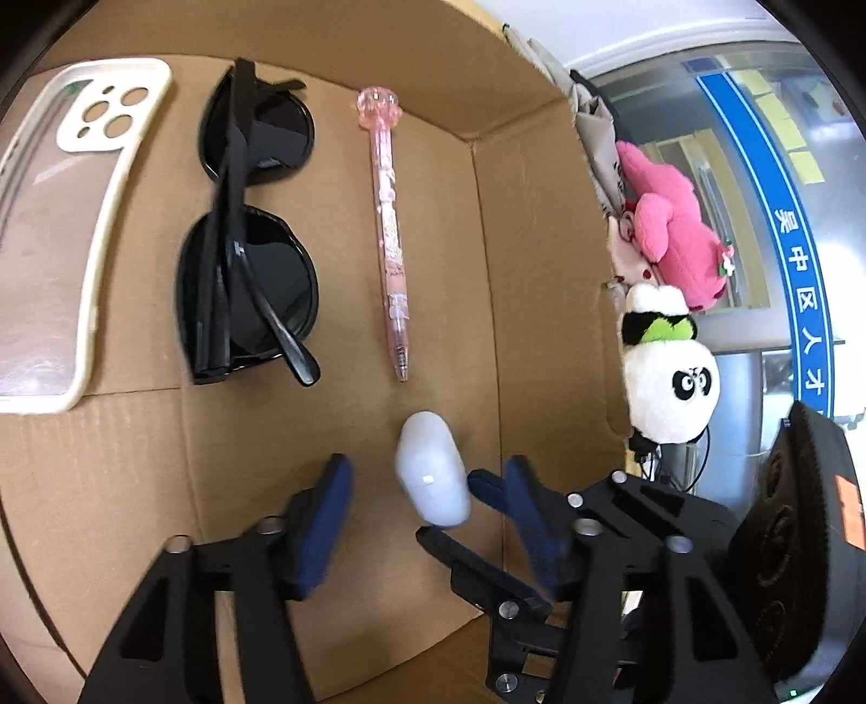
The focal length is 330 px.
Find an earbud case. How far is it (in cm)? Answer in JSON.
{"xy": [432, 469], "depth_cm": 12.9}
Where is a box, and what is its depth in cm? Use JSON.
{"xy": [542, 271], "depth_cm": 18.5}
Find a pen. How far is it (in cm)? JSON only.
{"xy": [391, 233], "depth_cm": 15.2}
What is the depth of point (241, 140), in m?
0.082
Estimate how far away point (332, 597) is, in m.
0.128
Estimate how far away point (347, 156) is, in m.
0.146
